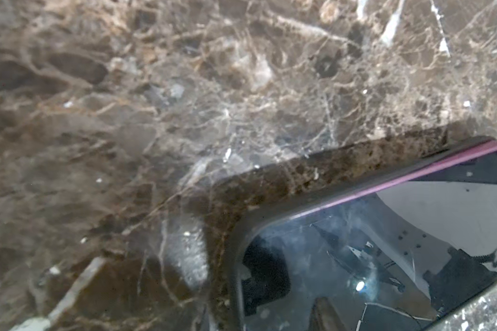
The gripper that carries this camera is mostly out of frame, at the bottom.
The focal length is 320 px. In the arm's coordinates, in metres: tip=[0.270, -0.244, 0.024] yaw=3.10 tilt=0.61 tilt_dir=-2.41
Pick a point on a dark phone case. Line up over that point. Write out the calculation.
Dark phone case: pixel (383, 178)
Spot straight below the gripper: (250, 316)
Error right in the picture: about 0.053 m
Error up in the picture: about 0.035 m
Picture right, in the arm's axes = (cos(yaw), sin(yaw)) = (cos(3.10), sin(3.10)) = (-0.999, 0.042)
Picture up, in the arm's axes = (-sin(yaw), cos(yaw)) = (-0.042, -0.999)
Move = error right * picture right + error up * picture up = 0.053 * (-0.999, 0.042) + 0.035 * (-0.042, -0.999) = (-0.054, -0.033) m
Goal = tip + move = (0.270, -0.244) + (-0.054, -0.033) = (0.216, -0.277) m
Distance to move = sqrt((-0.054)^2 + (-0.033)^2) = 0.063 m
Lined up before the move (within 0.02 m)? 0.063 >= 0.02, so no
